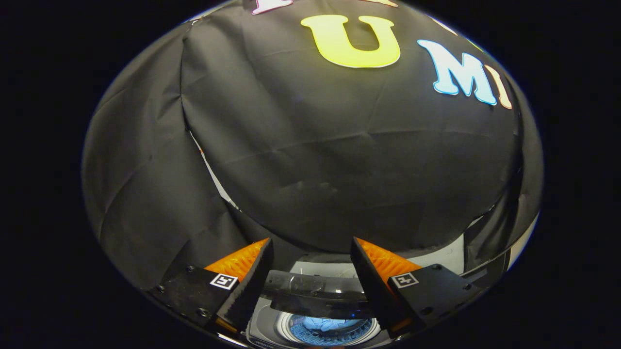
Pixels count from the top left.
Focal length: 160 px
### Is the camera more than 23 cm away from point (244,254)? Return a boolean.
false

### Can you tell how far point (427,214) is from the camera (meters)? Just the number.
0.507

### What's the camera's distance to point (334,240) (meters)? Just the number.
0.607

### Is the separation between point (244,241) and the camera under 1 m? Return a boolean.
true

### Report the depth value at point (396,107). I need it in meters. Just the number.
0.339

